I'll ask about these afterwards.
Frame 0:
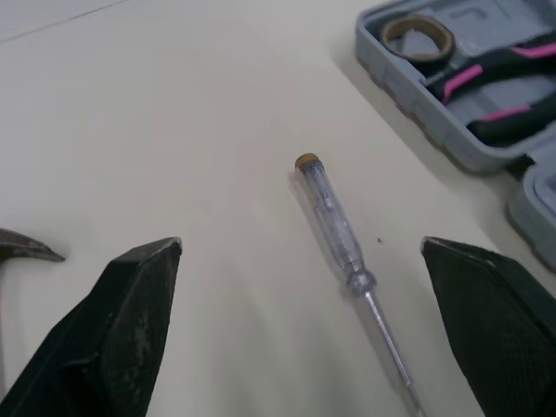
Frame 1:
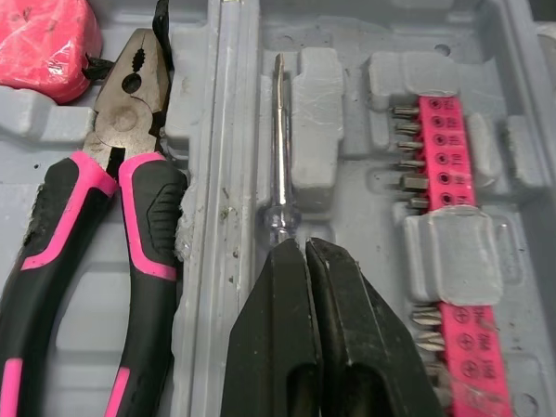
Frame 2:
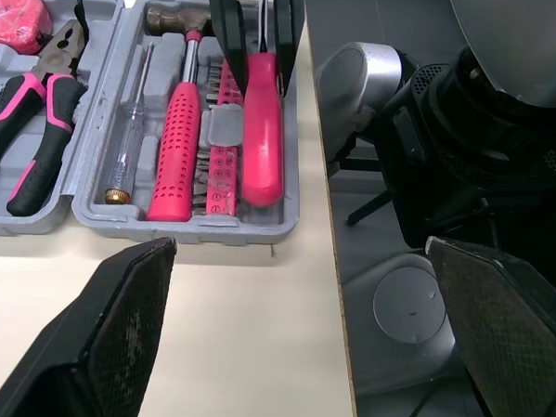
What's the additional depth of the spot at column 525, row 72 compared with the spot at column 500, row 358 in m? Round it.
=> That's about 0.12 m.
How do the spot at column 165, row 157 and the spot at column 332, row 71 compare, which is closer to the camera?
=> Should be the spot at column 165, row 157.
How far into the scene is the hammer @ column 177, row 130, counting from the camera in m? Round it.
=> Estimated at 0.22 m.
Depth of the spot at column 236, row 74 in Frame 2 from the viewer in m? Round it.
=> The depth is 0.20 m.
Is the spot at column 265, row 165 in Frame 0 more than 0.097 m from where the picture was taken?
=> yes
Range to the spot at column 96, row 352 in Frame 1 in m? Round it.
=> Maybe 0.11 m.
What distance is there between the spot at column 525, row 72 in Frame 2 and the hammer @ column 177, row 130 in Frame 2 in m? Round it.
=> About 0.19 m, straight-line.
